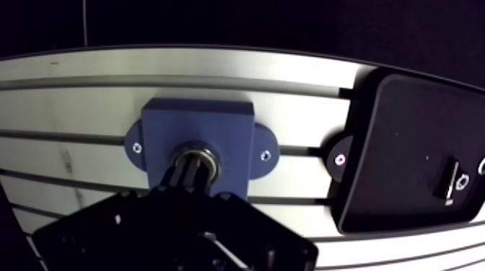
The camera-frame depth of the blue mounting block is 184 millimeters.
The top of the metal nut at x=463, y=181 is 18 millimeters above the table.
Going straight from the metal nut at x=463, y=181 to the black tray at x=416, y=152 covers 79 millimeters.
